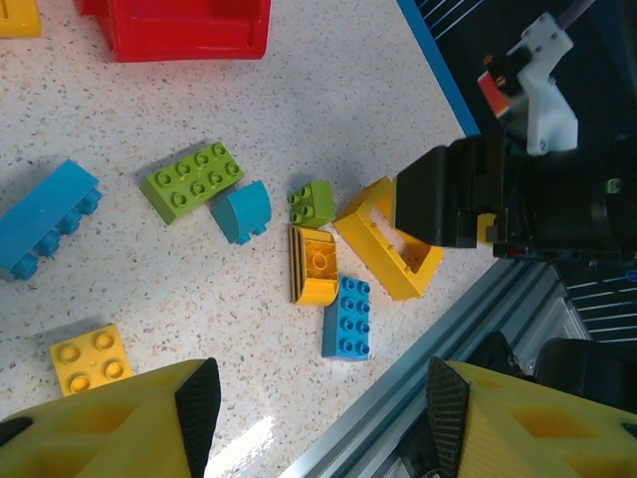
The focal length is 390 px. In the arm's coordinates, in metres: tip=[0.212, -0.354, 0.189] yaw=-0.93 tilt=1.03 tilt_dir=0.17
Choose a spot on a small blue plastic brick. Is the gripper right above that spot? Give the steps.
Small blue plastic brick: at (50, 211)
Where the gripper would land: (144, 391)
Gap right in the image ≈ -0.067 m
Gap up in the image ≈ 0.084 m
Image right, in the arm's axes = (cos(yaw), sin(yaw)) = (cos(-0.93), sin(-0.93)) = (0.598, -0.802)
Image up, in the arm's axes = (-sin(yaw), cos(yaw)) = (0.802, 0.598)
Move = gap right * image right + gap up * image up = -0.067 * (0.598, -0.802) + 0.084 * (0.802, 0.598) = (0.027, 0.104) m
New position = tip + move = (0.212, -0.354) + (0.027, 0.104) = (0.239, -0.250) m
Length of the move = sqrt(0.027^2 + 0.104^2) = 0.107 m
Lined up (within 0.02 m)? 0.107 >= 0.02, so no
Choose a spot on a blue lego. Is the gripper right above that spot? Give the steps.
Blue lego: at (244, 213)
Where the gripper would land: (144, 391)
Gap right in the image ≈ 0.039 m
Gap up in the image ≈ 0.114 m
Image right, in the arm's axes = (cos(yaw), sin(yaw)) = (cos(-0.93), sin(-0.93)) = (0.598, -0.802)
Image up, in the arm's axes = (-sin(yaw), cos(yaw)) = (0.802, 0.598)
Move = gap right * image right + gap up * image up = 0.039 * (0.598, -0.802) + 0.114 * (0.802, 0.598) = (0.115, 0.037) m
New position = tip + move = (0.212, -0.354) + (0.115, 0.037) = (0.327, -0.317) m
Length of the move = sqrt(0.115^2 + 0.037^2) = 0.121 m
Lined up (within 0.02 m)? 0.121 >= 0.02, so no
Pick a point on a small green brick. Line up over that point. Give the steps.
Small green brick: at (184, 184)
Where the gripper would land: (144, 391)
Gap right in the image ≈ -0.001 m
Gap up in the image ≈ 0.127 m
Image right, in the arm's axes = (cos(yaw), sin(yaw)) = (cos(-0.93), sin(-0.93)) = (0.598, -0.802)
Image up, in the arm's axes = (-sin(yaw), cos(yaw)) = (0.802, 0.598)
Move = gap right * image right + gap up * image up = -0.001 * (0.598, -0.802) + 0.127 * (0.802, 0.598) = (0.101, 0.077) m
New position = tip + move = (0.212, -0.354) + (0.101, 0.077) = (0.313, -0.277) m
Length of the move = sqrt(0.101^2 + 0.077^2) = 0.127 m
Lined up to begin with (within 0.02 m)? 0.127 >= 0.02, so no
